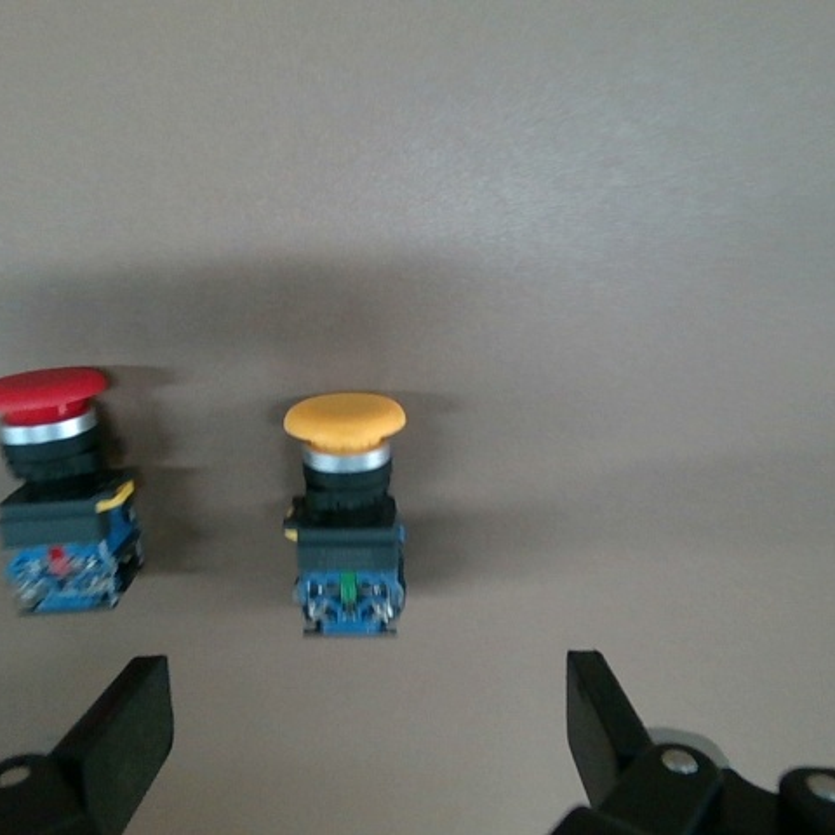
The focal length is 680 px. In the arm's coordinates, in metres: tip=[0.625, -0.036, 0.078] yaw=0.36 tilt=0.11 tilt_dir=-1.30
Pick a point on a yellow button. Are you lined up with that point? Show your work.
Yellow button: at (348, 421)
Spot straight below the gripper: (379, 562)
Offset right in the image ≈ -0.009 m
Offset up in the image ≈ 0.046 m
Image right, in the arm's axes = (cos(yaw), sin(yaw)) = (cos(0.36), sin(0.36)) = (0.936, 0.352)
Image up, in the arm's axes = (-sin(yaw), cos(yaw)) = (-0.352, 0.936)
Move = offset right × image right + offset up × image up = -0.009 × (0.936, 0.352) + 0.046 × (-0.352, 0.936) = (-0.025, 0.040) m
New position = tip + move = (0.625, -0.036) + (-0.025, 0.040) = (0.600, 0.004) m
Distance to move = √((-0.025)² + 0.040²) = 0.047 m
Lined up (within 0.02 m)? 0.047 ≥ 0.02, so no
